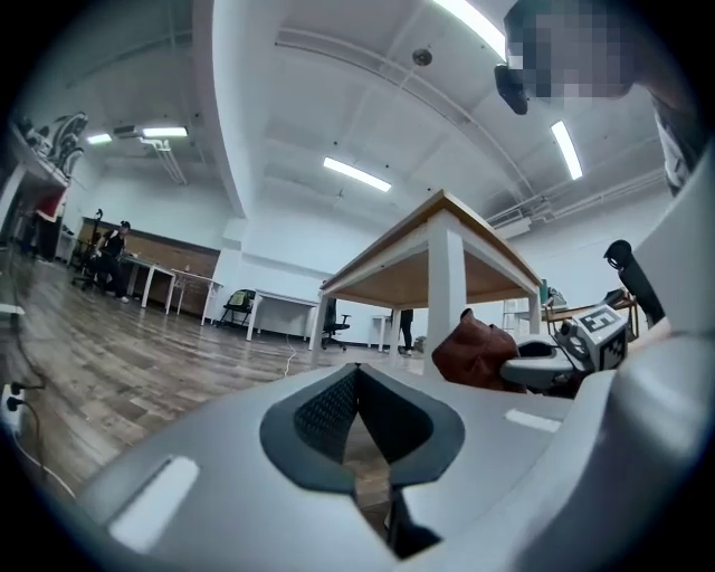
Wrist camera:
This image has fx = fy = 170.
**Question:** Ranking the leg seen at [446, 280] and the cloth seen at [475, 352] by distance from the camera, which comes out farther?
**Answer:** The leg.

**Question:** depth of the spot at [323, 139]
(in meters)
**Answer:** ~2.422 meters.

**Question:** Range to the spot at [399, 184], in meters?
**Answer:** ~3.250 meters.

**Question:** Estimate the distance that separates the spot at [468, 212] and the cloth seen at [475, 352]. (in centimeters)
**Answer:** ~28.4 centimeters.

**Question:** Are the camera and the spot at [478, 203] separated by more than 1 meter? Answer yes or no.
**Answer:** Yes.

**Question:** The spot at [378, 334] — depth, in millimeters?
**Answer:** ~3842 millimeters.

